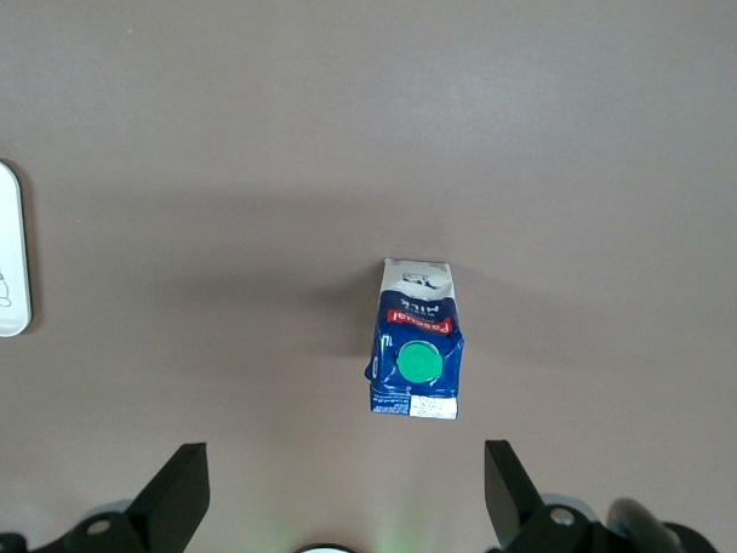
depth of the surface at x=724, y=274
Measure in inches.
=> Roughly 21.0 inches.
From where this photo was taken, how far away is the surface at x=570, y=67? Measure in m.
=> I'd estimate 0.483 meters.
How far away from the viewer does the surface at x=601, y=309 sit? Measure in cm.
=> The depth is 55.3 centimeters.
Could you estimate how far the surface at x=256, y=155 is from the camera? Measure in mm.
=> The surface at x=256, y=155 sits about 526 millimeters away.
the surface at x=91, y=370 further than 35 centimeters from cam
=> Yes
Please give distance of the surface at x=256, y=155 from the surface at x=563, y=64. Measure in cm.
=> Around 34.2 centimeters.
